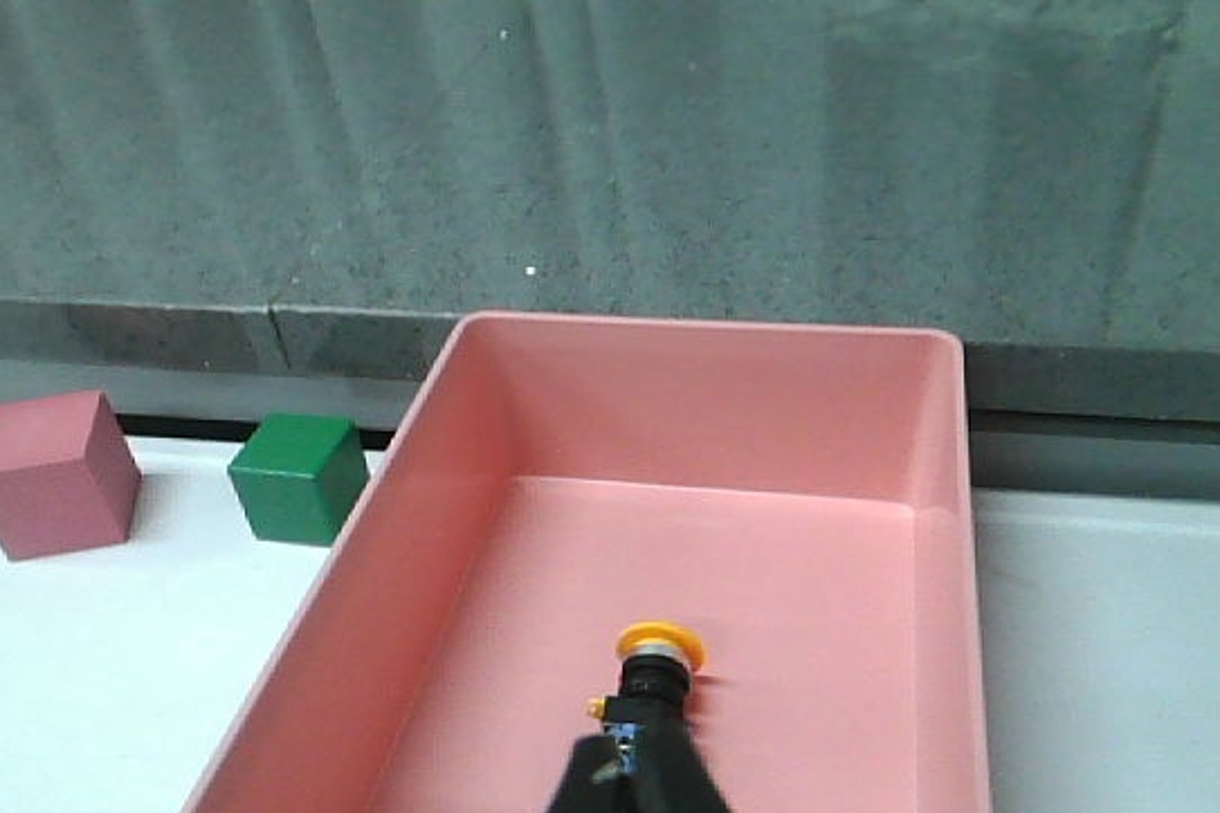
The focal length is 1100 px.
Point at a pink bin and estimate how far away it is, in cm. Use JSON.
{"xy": [756, 483], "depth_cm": 57.9}
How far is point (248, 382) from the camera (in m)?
0.615
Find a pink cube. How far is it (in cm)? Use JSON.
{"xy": [52, 477], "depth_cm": 55.7}
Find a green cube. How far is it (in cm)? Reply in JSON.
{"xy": [297, 472], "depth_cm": 54.5}
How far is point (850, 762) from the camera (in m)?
0.454
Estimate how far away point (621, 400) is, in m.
0.559
